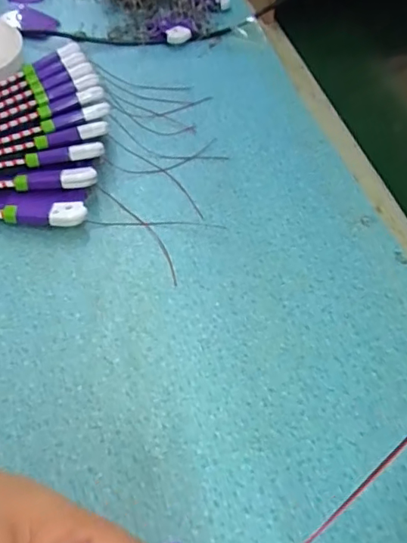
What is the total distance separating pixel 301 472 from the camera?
0.34 m

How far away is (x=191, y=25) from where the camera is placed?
0.62m

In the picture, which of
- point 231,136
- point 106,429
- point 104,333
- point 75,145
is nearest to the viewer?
point 106,429

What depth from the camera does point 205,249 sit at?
0.43 meters

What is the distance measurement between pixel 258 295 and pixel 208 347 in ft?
0.20

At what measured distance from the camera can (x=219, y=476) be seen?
334mm

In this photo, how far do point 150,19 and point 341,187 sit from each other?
0.34 metres

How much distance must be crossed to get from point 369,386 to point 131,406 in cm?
16.5

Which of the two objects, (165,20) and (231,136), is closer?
(231,136)

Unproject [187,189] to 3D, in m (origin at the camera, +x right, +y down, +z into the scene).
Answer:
(-0.015, -0.076, 0.466)

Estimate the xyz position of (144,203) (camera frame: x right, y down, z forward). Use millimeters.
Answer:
(-53, -61, 454)

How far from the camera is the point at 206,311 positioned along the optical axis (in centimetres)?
39.7

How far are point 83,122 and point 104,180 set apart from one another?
5.8 centimetres

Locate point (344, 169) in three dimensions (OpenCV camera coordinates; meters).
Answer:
(0.140, -0.102, 0.502)

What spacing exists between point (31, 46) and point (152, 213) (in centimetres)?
29.8

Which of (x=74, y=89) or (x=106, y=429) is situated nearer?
(x=106, y=429)

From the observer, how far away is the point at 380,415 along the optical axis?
0.36m

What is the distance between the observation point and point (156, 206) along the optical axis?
45.3 centimetres

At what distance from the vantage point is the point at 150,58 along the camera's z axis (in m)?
0.59

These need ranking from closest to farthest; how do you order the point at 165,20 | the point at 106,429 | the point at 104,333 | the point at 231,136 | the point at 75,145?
the point at 106,429
the point at 104,333
the point at 75,145
the point at 231,136
the point at 165,20

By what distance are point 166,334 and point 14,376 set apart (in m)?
0.11

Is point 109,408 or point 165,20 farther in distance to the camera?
point 165,20

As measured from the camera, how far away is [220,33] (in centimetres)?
63.8
